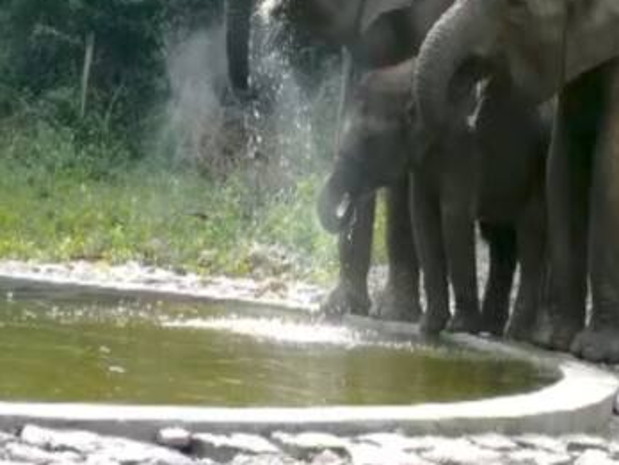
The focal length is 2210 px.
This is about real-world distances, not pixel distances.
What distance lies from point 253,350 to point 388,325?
2064 millimetres

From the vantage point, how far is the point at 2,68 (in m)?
30.3

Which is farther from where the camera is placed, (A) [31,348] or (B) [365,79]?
(B) [365,79]

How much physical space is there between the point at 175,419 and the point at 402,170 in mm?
4872

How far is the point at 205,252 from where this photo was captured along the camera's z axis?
53.2 feet

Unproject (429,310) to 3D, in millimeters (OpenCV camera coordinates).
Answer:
(587, 383, 10803)

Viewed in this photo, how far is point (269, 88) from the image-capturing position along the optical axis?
13.8m

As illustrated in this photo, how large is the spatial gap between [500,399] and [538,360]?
1898mm

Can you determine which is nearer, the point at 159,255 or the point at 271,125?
the point at 159,255

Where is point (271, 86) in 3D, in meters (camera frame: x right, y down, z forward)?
(-0.24, -0.91, 13.75)

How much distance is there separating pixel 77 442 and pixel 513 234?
6.07m

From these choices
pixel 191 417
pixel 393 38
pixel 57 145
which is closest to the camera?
pixel 191 417

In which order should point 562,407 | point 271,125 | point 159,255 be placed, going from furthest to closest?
point 271,125
point 159,255
point 562,407

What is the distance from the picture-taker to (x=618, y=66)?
10203mm

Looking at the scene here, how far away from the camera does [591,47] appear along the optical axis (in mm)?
9965

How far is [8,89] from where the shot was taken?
29766 mm

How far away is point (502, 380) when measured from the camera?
29.1ft

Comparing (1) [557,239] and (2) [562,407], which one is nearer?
(2) [562,407]

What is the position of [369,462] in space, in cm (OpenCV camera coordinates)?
(17, 65, 626)

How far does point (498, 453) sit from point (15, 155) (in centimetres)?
1824

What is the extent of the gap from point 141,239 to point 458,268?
627 centimetres

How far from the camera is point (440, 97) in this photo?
9.71 meters

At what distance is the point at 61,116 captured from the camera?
92.8ft
